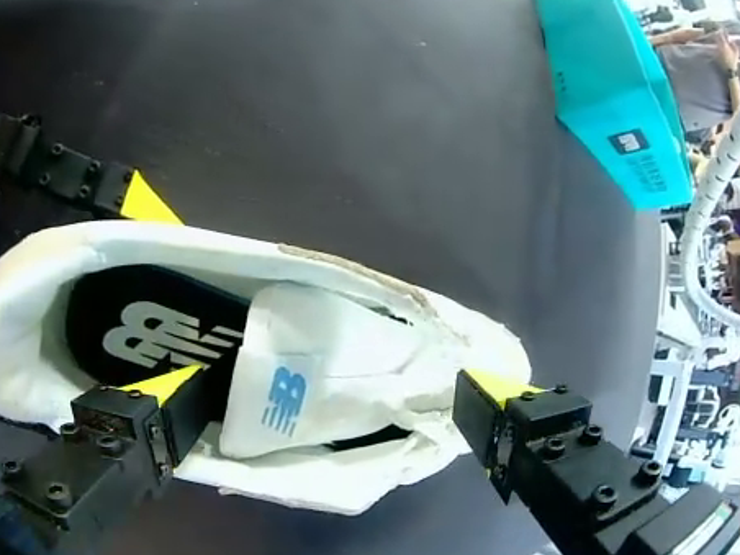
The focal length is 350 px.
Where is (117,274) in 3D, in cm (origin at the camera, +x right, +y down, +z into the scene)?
(-10.1, 0.1, 11.2)

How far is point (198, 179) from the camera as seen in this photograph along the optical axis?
16.5 centimetres

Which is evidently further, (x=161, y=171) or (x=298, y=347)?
(x=161, y=171)

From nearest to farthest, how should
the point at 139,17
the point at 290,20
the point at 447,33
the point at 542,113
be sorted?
the point at 139,17 → the point at 290,20 → the point at 447,33 → the point at 542,113

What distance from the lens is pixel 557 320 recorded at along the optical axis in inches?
13.49

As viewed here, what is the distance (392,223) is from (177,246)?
161 millimetres

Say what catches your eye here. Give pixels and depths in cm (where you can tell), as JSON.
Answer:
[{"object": "black insole", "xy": [138, 320], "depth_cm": 11.8}, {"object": "tongue", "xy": [342, 354]}]

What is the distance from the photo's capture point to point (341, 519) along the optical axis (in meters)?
0.21

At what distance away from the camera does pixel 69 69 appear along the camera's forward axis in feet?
0.38

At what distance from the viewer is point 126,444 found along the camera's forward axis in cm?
5.6

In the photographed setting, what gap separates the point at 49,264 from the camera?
0.202 ft

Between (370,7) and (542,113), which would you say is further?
(542,113)

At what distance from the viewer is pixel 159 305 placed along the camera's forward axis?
0.405 feet

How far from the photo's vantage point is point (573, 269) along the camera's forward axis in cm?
36.3

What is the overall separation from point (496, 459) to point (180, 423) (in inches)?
3.51

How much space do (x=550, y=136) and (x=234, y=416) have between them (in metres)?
0.41

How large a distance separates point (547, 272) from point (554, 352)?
0.302 ft

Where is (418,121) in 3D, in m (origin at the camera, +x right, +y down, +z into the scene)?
(0.039, -0.116, 0.240)
